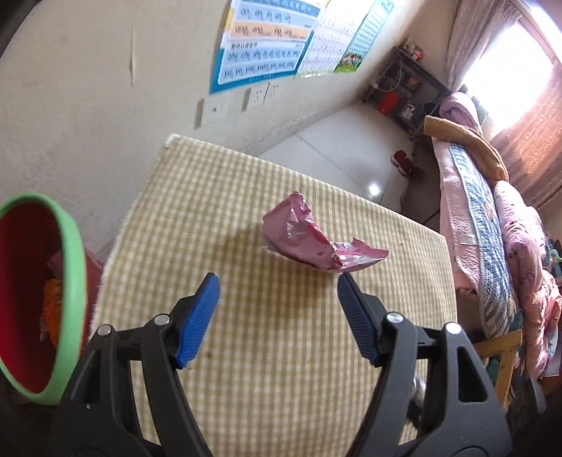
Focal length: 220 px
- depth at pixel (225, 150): 0.28 m
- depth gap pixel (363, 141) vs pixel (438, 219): 0.77 m
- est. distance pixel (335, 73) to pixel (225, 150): 1.00 m
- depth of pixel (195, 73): 0.35 m
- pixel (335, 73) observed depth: 0.92 m
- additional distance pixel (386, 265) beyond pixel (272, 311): 0.08 m
